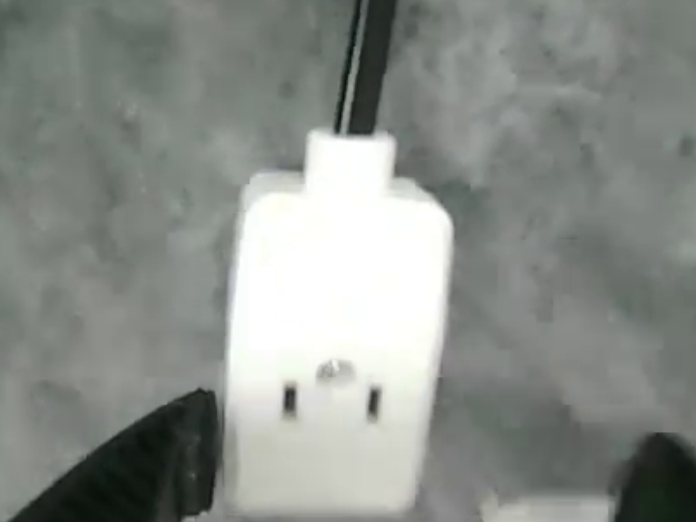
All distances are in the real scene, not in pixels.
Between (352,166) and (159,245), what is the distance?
0.038 metres

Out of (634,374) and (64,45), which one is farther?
(634,374)

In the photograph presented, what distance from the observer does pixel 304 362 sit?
4.21 inches

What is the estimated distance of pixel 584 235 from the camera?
0.124 meters

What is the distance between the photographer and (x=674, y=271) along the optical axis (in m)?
0.128

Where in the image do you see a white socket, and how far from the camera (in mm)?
[338,336], 106 mm

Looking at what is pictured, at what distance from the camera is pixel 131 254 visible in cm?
12.1

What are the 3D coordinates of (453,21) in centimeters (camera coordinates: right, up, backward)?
(1.5, 3.3, -11.1)

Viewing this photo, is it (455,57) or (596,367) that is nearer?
(455,57)

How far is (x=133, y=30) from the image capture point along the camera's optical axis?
4.25 inches

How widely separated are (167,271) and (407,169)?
4.1cm

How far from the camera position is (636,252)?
0.126m

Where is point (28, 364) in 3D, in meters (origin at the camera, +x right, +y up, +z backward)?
(-0.054, -0.017, -0.128)

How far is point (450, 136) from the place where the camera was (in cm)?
11.7

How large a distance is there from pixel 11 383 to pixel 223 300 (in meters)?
0.040

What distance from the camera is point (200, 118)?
0.372 feet

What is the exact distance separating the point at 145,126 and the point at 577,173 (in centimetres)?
6.5
